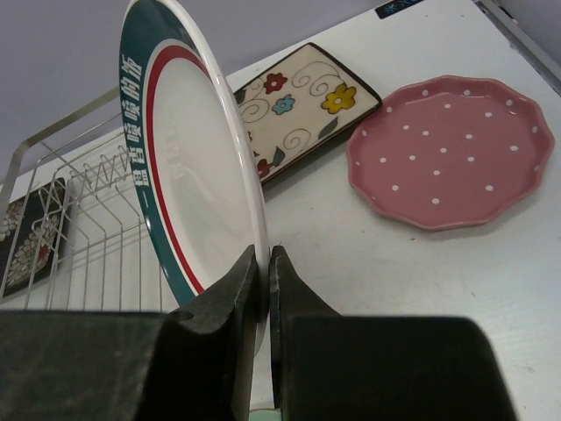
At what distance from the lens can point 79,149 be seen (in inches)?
27.18

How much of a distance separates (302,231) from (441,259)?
0.490 ft

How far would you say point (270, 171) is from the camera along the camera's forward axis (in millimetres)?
425

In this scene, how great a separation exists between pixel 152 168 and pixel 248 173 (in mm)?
166

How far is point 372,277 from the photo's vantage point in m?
0.343

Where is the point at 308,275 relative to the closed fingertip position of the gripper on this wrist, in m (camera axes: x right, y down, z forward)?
(0.036, 0.048, 0.222)

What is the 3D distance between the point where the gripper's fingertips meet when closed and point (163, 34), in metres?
0.127

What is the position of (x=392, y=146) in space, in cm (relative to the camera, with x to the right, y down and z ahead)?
(12.9, -8.0, 39.6)

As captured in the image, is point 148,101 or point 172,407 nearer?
point 172,407

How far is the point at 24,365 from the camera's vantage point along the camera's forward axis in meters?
0.031

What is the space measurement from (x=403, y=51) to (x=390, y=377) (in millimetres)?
529

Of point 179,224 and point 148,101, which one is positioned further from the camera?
point 179,224

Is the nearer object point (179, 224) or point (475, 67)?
point (179, 224)

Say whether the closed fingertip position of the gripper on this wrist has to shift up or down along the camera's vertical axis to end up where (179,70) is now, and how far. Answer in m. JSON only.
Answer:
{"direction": "up", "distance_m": 0.097}

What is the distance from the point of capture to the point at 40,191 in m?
0.630

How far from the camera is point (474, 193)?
334 millimetres

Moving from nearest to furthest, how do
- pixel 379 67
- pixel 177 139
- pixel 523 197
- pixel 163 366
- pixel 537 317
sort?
pixel 163 366, pixel 177 139, pixel 537 317, pixel 523 197, pixel 379 67

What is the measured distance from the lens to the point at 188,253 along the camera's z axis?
0.247 metres

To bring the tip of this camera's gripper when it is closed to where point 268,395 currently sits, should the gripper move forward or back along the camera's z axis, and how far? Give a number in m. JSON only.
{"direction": "back", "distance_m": 0.081}

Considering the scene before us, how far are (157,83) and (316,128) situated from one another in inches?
10.16

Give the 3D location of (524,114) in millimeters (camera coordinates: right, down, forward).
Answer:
(248, -103, 345)

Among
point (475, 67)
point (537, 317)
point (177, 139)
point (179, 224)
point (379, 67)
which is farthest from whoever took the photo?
point (379, 67)

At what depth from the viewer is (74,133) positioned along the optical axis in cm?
67.9

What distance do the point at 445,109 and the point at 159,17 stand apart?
1.102 ft

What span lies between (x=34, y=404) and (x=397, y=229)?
358mm

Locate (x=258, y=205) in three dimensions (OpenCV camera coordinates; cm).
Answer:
(-0.8, -0.3, 11.8)

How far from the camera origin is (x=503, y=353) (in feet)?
0.896
